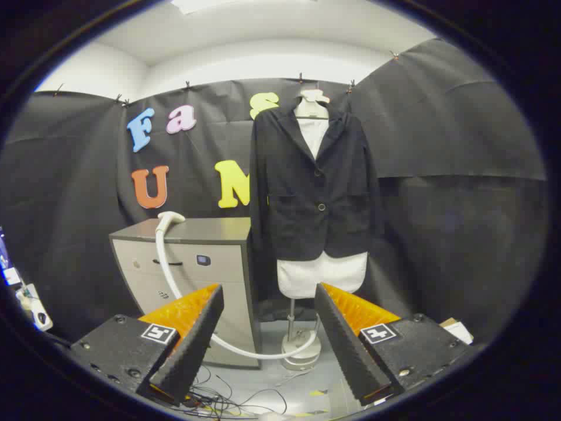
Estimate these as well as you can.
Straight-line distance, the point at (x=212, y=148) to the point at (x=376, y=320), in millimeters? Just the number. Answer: 1138
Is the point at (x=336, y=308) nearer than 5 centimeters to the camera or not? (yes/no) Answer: No.
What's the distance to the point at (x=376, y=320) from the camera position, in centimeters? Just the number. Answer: 8.1
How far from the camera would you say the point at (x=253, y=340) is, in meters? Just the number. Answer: 0.604
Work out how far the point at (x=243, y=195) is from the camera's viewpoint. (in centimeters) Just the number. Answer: 104.6
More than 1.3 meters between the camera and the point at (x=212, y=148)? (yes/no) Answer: No.
